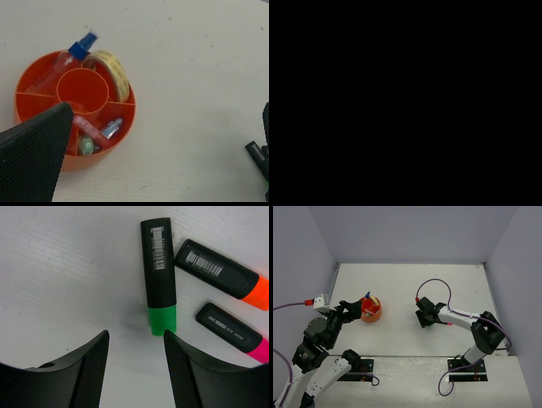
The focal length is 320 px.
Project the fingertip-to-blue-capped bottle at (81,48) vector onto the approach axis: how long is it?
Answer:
About 8.5 inches.
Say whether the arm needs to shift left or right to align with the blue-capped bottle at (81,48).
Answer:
Left.
